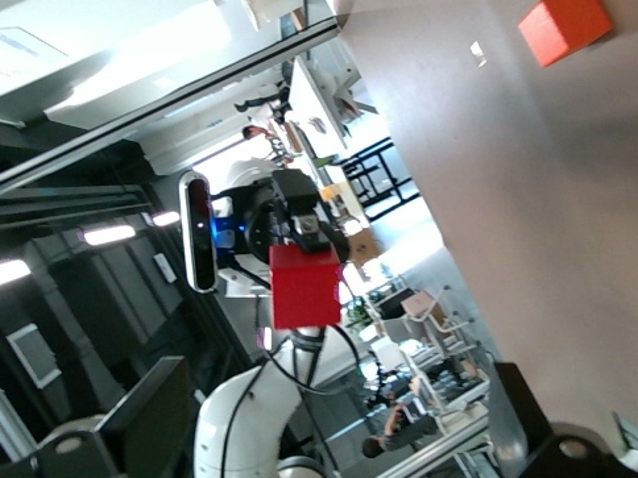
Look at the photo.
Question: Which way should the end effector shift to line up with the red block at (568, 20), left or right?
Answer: right

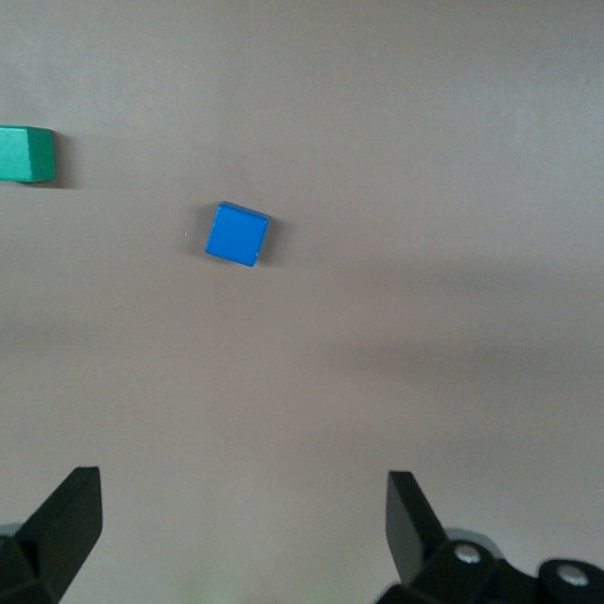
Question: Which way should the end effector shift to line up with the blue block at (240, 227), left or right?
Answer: left

